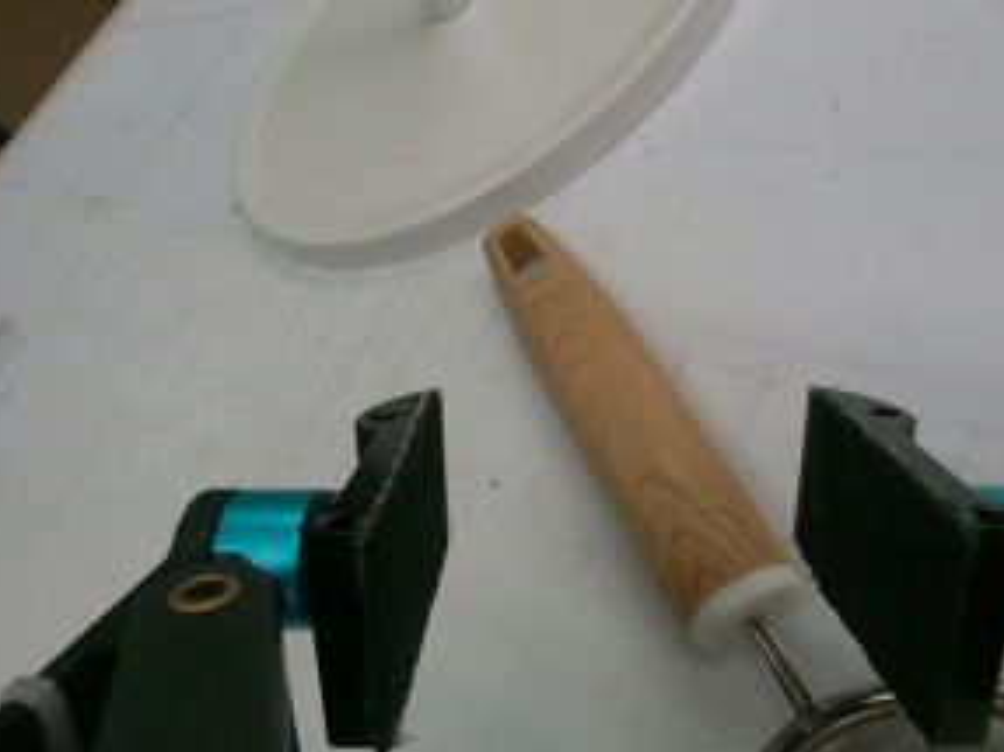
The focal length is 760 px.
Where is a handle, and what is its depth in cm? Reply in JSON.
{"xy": [711, 550], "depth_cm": 12.7}
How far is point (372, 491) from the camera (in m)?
0.078
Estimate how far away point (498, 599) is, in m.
0.161
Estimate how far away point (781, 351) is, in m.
0.155
